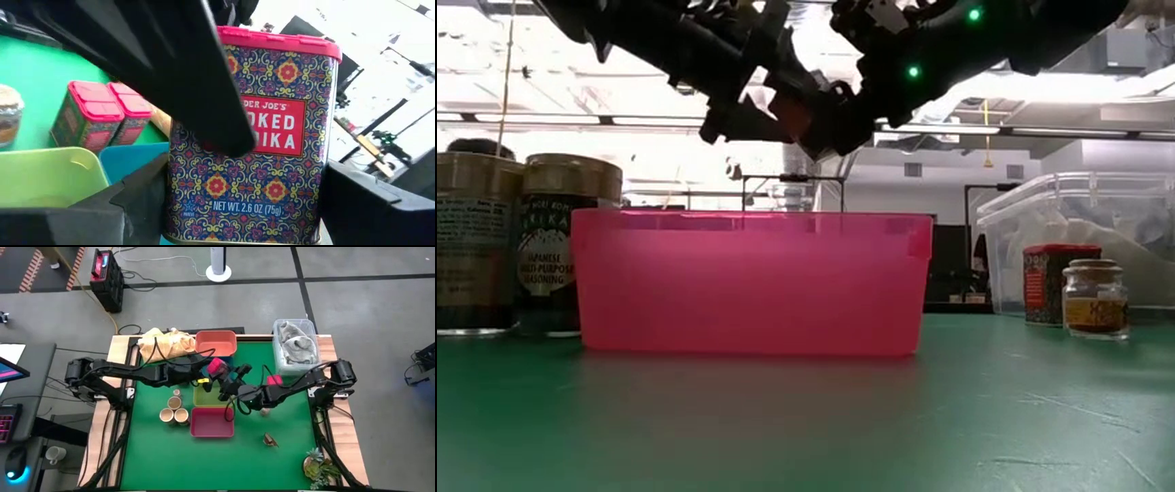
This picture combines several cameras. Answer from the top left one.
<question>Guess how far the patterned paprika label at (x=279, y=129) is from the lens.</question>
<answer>About 3.1 inches.</answer>
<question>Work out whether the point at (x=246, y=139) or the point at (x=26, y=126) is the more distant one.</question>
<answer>The point at (x=26, y=126).</answer>
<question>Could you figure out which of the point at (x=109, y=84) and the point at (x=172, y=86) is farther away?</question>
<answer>The point at (x=109, y=84).</answer>
